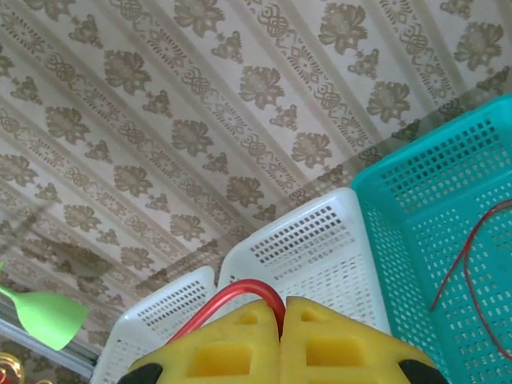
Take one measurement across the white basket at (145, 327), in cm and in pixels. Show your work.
Physical span ≈ 27.6 cm
Edges: (91, 381), (207, 267)
Apparent span = sqrt((207 - 91)^2 + (381 - 267)^2) = 163 px
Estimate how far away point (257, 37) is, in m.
0.521
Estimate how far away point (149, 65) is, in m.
0.542
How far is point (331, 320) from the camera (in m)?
0.078
